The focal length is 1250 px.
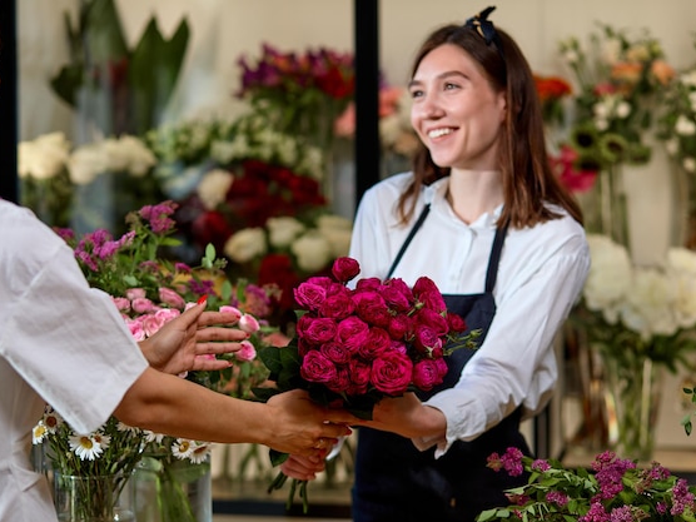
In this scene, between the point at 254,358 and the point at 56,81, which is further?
the point at 56,81

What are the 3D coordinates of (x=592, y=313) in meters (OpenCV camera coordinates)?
(0.83, 0.18, 4.22)

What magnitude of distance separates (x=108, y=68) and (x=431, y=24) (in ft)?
3.74

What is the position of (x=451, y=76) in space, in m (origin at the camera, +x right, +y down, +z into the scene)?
(0.22, -0.39, 2.62)

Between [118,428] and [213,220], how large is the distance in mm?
2485

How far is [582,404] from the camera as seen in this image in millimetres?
4369

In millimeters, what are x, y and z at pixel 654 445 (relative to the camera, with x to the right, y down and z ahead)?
(1047, 630, 4285)

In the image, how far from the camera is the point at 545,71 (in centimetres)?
436

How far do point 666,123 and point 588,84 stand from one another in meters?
0.30

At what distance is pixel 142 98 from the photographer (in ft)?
14.3

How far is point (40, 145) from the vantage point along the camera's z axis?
14.4 ft

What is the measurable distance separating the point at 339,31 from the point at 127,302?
240 centimetres

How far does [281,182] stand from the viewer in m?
4.28

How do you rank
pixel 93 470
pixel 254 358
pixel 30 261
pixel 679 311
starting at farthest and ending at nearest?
1. pixel 679 311
2. pixel 254 358
3. pixel 93 470
4. pixel 30 261

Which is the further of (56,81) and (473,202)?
(56,81)

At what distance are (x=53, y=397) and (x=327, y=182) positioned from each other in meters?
2.81

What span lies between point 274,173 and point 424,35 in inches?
27.3

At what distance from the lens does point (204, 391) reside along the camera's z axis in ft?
5.56

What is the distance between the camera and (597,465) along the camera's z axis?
5.49 feet

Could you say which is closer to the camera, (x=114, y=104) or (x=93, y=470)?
(x=93, y=470)

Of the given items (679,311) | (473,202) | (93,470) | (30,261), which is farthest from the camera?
(679,311)

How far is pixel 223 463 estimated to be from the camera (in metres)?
4.18

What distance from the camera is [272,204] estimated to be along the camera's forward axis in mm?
4275
